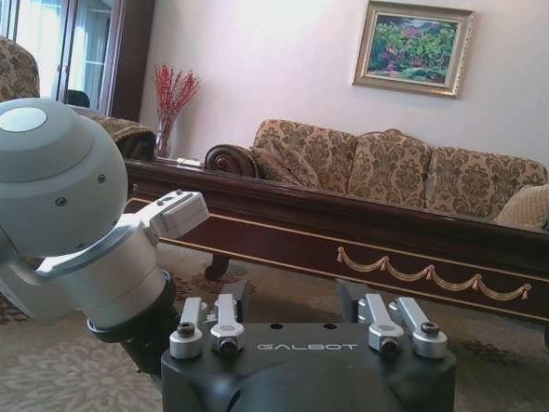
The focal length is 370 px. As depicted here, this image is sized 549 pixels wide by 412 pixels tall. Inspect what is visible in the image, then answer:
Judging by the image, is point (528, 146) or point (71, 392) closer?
point (71, 392)

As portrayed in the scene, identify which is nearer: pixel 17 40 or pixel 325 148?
pixel 325 148

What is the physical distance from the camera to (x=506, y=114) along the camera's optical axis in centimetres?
268.4

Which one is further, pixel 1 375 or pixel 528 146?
pixel 528 146

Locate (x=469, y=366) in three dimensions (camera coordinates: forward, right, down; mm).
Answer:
(1234, 669, 553)

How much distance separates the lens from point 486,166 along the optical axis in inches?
95.88

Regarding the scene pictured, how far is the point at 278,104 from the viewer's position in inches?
117.80

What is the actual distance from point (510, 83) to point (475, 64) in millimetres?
289

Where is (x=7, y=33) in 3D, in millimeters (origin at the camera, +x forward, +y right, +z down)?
(2862, -2094, -1361)

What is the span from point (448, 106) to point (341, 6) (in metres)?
1.149

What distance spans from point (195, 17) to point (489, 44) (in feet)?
7.658

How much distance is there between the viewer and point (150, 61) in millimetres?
3168

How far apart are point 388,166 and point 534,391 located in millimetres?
1669

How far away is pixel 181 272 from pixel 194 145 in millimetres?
1658

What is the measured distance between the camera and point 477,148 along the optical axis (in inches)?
107.65

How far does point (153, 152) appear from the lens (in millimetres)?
1850

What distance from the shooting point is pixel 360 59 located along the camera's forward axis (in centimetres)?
284.5

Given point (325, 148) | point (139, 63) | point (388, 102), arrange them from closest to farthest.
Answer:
point (325, 148) → point (388, 102) → point (139, 63)

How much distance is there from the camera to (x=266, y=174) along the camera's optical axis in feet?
7.140

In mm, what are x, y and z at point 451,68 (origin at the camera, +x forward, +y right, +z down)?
(2728, 1337, -1040)

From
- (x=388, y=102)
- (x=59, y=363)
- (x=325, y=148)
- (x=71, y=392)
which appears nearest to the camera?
(x=71, y=392)

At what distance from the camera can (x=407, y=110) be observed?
2817 millimetres

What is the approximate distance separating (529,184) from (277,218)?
7.281 feet
